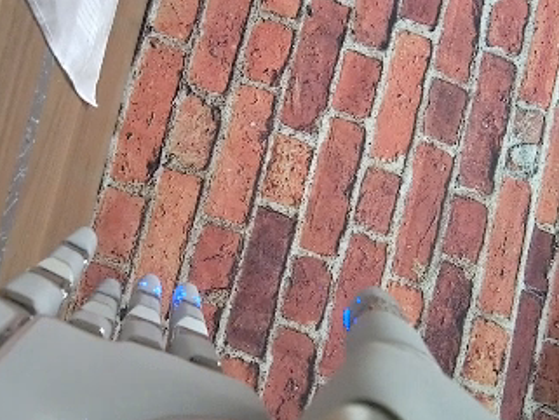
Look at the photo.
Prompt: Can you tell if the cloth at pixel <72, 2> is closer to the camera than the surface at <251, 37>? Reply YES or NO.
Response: YES

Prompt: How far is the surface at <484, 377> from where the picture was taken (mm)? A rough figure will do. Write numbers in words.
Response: six hundred twenty-nine millimetres

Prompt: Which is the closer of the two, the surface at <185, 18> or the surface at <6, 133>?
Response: the surface at <6, 133>

